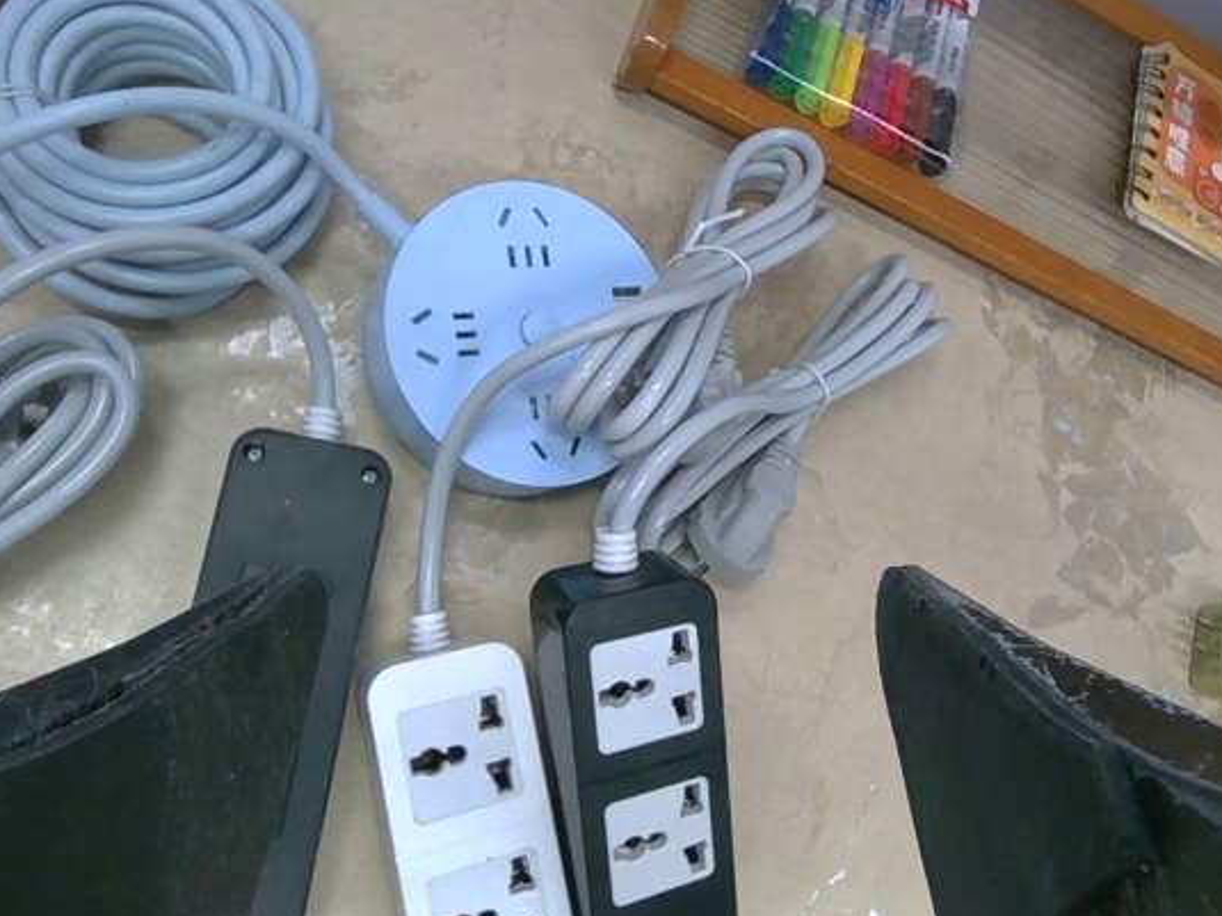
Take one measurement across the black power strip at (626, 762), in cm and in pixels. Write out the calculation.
Actual size ~ 5.3 cm
Endpoints: (552, 767), (725, 756)
Apparent size = sqrt((725 - 552)**2 + (767 - 756)**2) = 173 px
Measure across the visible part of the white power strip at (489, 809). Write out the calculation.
Actual size ~ 4.8 cm
Endpoints: (386, 829), (548, 799)
Apparent size = sqrt((548 - 386)**2 + (829 - 799)**2) = 165 px
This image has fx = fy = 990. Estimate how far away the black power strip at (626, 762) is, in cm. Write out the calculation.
Distance from the camera = focal length * actual size / apparent size = 990 * 5.3 / 173 = 30.3 cm
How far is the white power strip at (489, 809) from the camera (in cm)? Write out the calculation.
Distance from the camera = focal length * actual size / apparent size = 990 * 4.8 / 165 = 28.8 cm
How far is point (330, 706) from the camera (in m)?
0.292
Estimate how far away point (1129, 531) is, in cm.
45.7
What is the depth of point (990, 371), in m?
0.449
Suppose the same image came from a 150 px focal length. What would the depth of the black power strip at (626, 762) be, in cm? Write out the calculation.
Distance from the camera = focal length * actual size / apparent size = 150 * 5.3 / 173 = 4.6 cm
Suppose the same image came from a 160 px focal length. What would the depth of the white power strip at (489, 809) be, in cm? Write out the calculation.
Distance from the camera = focal length * actual size / apparent size = 160 * 4.8 / 165 = 4.7 cm
